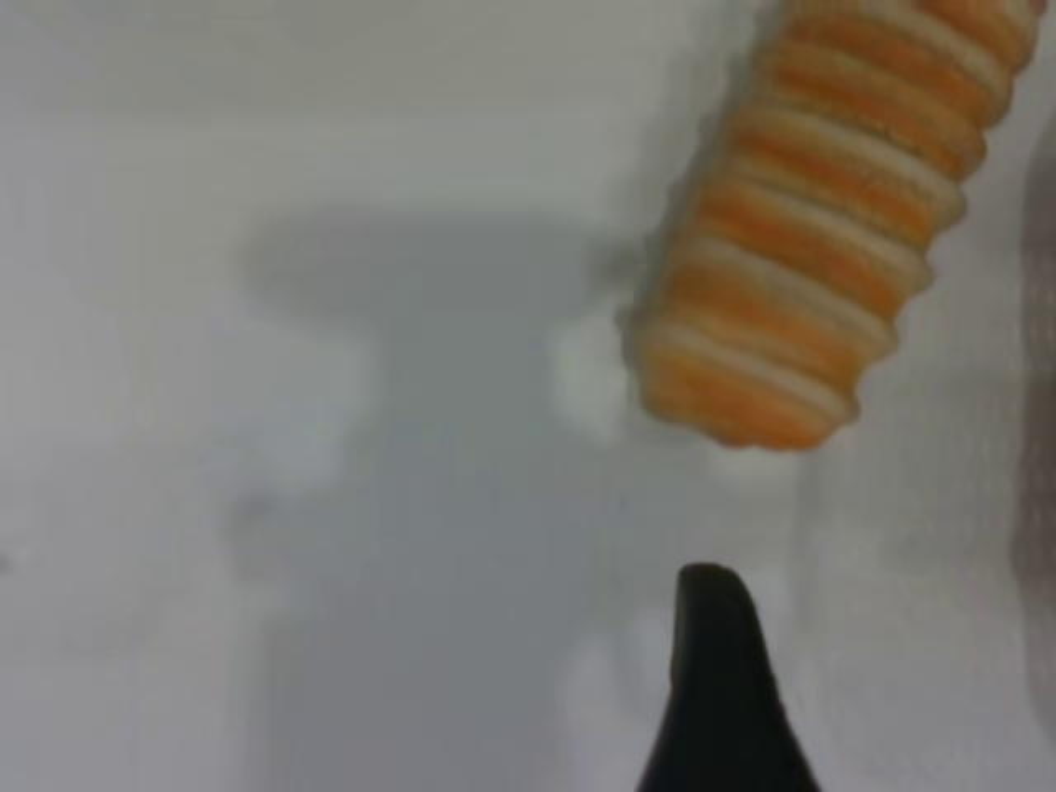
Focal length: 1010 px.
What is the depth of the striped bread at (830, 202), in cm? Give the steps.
Actual size ≈ 4.9 cm
Endpoints: (721, 151), (927, 247)
Apparent size = sqrt((927 - 721)^2 + (247 - 151)^2) = 227 px
Depth = focal length * actual size / apparent size = 1010 * 4.9 / 227 = 21.8 cm
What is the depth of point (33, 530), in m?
0.244
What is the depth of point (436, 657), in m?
0.249
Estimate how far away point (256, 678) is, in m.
0.247
